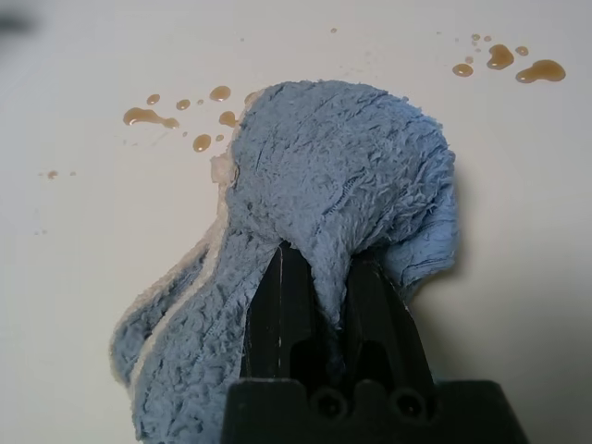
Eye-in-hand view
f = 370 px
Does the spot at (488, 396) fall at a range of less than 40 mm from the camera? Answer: no
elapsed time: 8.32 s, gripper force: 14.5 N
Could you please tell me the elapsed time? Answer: 8.32 s
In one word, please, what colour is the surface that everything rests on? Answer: White
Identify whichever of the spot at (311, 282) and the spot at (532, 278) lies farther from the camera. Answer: the spot at (532, 278)
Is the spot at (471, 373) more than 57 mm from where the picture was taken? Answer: yes
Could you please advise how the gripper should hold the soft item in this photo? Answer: Pinch a thick fold firmly.
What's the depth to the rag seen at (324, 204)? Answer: 103 mm
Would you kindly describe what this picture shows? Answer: A black gripper is holding a fluffy blue cloth with a pale edge over a white surface dotted with small brownish spills.
